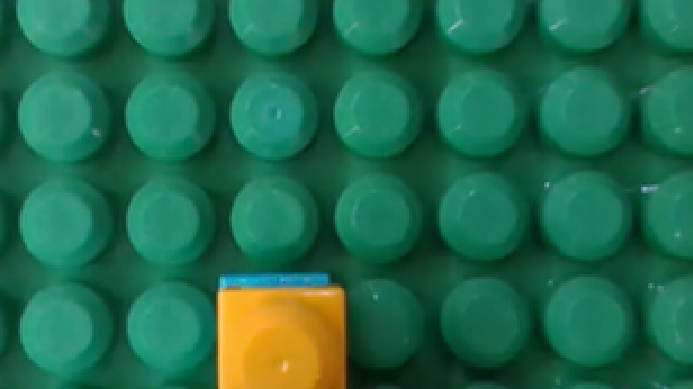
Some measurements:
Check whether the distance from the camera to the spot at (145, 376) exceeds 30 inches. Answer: no
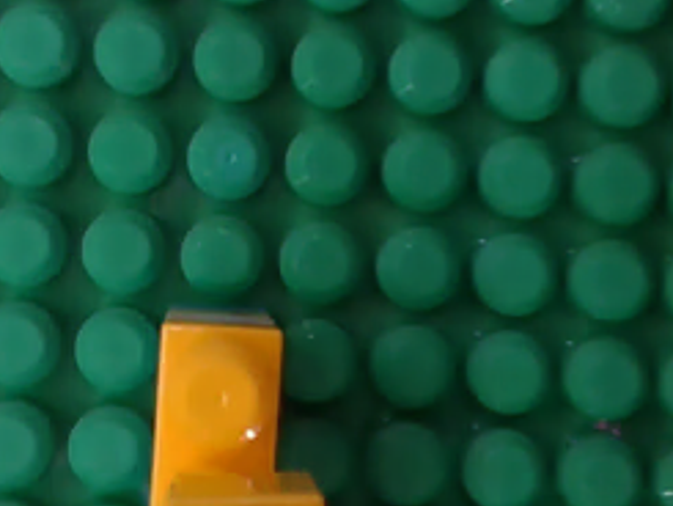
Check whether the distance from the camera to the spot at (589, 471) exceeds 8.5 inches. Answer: yes
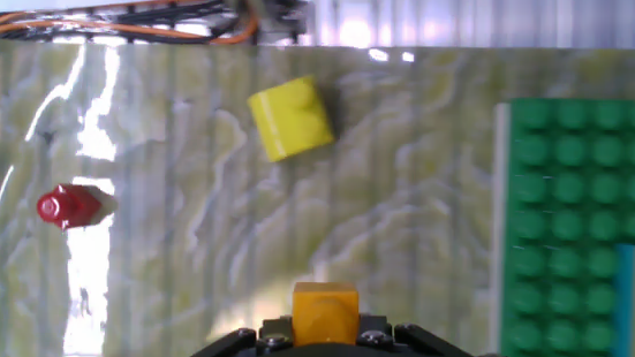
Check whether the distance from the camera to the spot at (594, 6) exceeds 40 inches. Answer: no
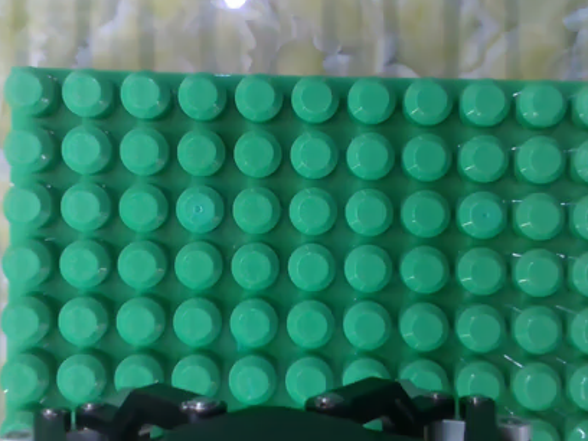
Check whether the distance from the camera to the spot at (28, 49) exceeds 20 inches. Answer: no
